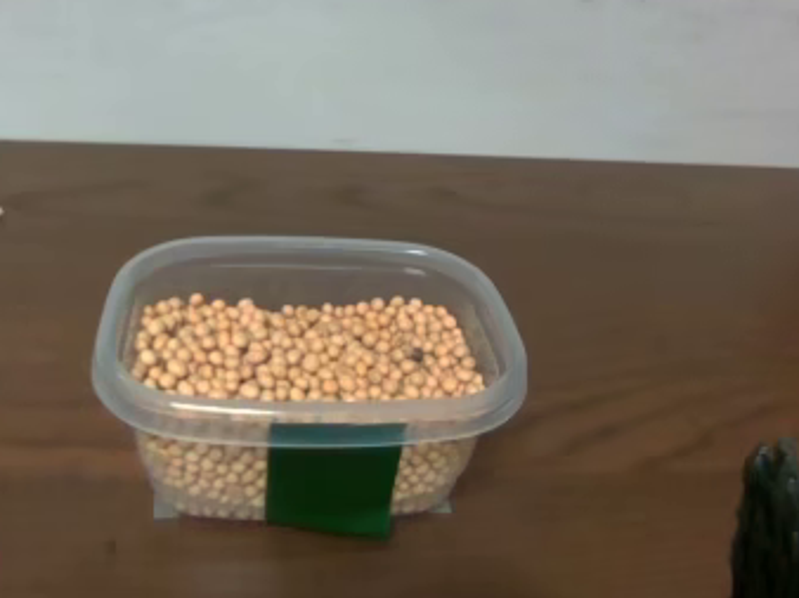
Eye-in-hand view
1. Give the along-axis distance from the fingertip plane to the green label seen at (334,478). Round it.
14 cm
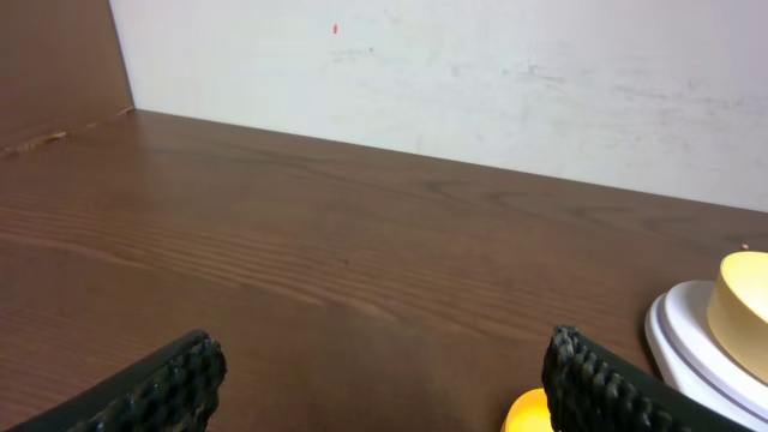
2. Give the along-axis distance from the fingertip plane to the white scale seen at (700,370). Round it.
13 cm
